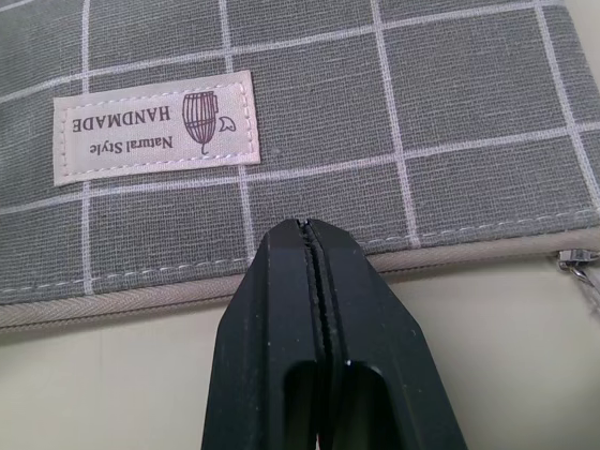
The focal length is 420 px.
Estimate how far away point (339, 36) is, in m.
0.11
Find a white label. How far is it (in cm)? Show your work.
Pixel: (155, 128)
Opposite edges: (53, 139), (256, 116)
Span in the image = sqrt((256 - 53)**2 + (139 - 116)**2) = 204 px
True span ~ 5.6 cm
Distance from the camera = focal length * true span / span in the image = 420 * 5.6 / 204 = 11.5 cm
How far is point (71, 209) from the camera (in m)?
0.11
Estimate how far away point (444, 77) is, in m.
0.10
